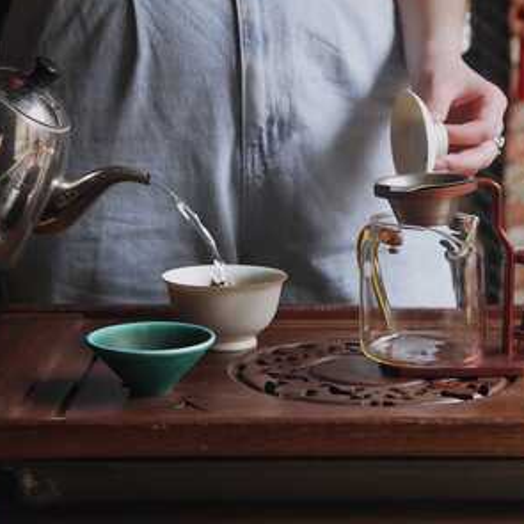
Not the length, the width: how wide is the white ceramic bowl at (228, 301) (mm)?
Approximately 86 mm
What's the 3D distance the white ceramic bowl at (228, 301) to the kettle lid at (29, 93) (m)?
Approximately 0.221 m
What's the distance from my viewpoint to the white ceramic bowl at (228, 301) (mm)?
Approximately 1661 mm
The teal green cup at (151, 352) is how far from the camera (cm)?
Approximately 153.9 cm
